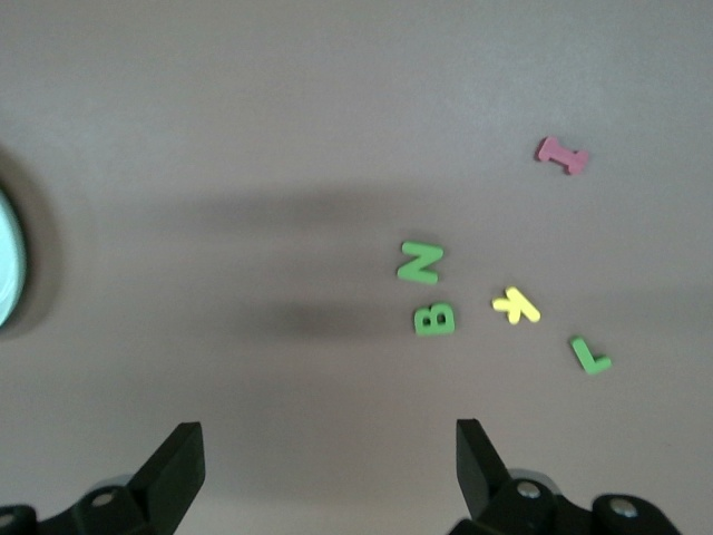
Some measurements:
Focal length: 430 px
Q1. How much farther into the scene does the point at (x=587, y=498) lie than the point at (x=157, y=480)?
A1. 5.7 in

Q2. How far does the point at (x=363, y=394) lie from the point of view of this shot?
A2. 9.8 in

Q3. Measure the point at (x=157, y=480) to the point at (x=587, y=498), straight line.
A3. 10.0 in

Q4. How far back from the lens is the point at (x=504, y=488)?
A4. 4.2 in

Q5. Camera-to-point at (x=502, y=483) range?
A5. 4.3 in

